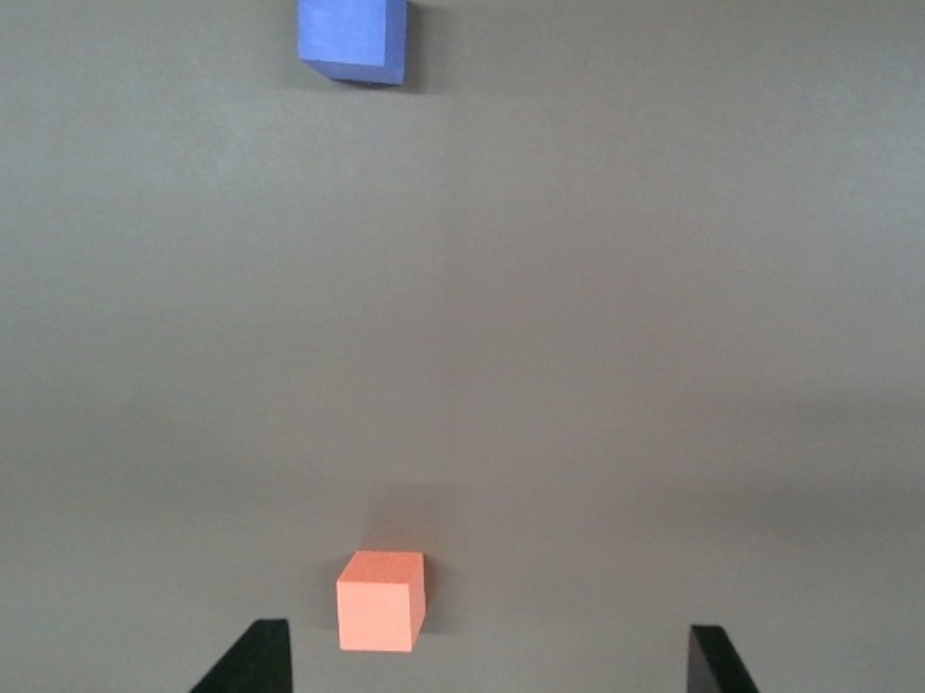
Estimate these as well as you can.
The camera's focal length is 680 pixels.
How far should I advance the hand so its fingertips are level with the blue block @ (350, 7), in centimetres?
32.5cm ahead.
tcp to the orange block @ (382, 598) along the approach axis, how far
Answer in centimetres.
Looks like 37.8cm.
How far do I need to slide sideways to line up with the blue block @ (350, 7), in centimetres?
11.4cm left, approximately.
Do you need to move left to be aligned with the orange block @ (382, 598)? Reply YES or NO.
YES
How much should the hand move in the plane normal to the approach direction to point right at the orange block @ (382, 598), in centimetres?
Move 11.5cm left and 15.6cm down.
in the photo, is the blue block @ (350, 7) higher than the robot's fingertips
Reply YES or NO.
YES.
